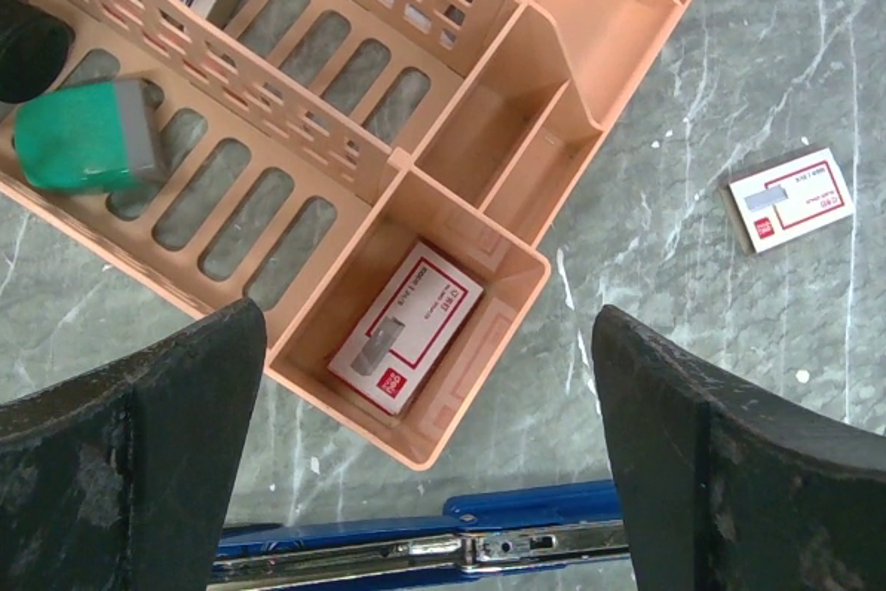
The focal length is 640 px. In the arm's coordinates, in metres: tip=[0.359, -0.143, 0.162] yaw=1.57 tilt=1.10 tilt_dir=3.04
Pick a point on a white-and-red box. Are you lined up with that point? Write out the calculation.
White-and-red box: at (407, 327)
Going straight down, the gripper lands at: (377, 339)
Offset right in the image ≈ 0.013 m
Offset up in the image ≈ 0.006 m
Image right, in the arm's axes = (cos(yaw), sin(yaw)) = (cos(1.57), sin(1.57)) = (0.001, 1.000)
Image up, in the arm's axes = (-sin(yaw), cos(yaw)) = (-1.000, 0.001)
Move = offset right × image right + offset up × image up = 0.013 × (0.001, 1.000) + 0.006 × (-1.000, 0.001) = (-0.006, 0.013) m
New position = tip + move = (0.359, -0.143) + (-0.006, 0.013) = (0.353, -0.130) m
Length of the move = √((-0.006)² + 0.013²) = 0.014 m
Lined up (within 0.02 m)? 0.014 < 0.02, so yes
